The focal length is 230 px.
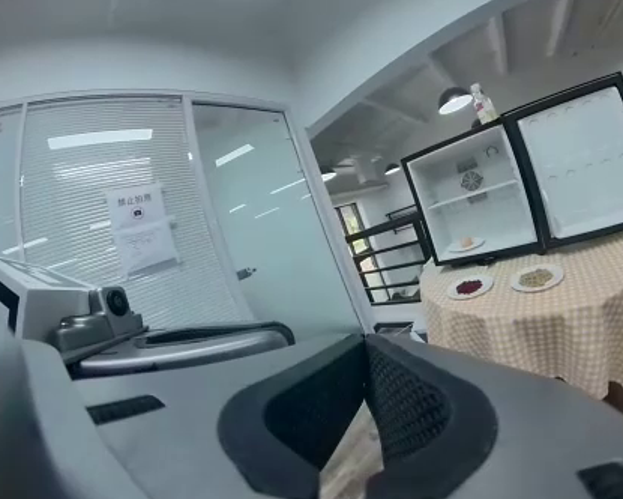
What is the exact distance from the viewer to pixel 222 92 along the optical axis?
1.670m

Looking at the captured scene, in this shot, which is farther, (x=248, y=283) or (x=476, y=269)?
(x=248, y=283)

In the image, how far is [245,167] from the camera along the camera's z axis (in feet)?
5.833

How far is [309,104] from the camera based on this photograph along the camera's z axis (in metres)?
2.079

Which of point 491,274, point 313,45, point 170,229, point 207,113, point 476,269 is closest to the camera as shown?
point 491,274

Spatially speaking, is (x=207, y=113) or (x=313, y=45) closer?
(x=207, y=113)

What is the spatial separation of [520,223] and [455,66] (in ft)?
13.572

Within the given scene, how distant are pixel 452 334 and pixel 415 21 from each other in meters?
2.045

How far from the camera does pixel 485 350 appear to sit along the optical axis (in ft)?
1.565

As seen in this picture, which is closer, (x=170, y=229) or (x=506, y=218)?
(x=506, y=218)

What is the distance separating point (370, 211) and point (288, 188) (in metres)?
2.541

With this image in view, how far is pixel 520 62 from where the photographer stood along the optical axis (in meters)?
2.122

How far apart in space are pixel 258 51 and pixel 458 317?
9.339ft

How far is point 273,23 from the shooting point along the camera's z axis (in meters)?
1.973

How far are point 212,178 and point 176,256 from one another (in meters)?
0.615

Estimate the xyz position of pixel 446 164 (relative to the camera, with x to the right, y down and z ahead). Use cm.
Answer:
(59.8, -38.1, 85.1)

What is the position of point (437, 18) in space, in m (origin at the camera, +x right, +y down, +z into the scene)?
(0.798, -1.631, 0.952)

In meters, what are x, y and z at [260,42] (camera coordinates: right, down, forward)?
(-0.687, -2.219, 1.956)

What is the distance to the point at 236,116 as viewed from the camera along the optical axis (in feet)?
5.809

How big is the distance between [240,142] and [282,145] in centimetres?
42.3

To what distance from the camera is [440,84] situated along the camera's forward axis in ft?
9.691

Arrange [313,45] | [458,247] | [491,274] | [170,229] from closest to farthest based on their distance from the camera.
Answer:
[491,274], [458,247], [170,229], [313,45]

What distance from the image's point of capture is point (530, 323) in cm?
35.6
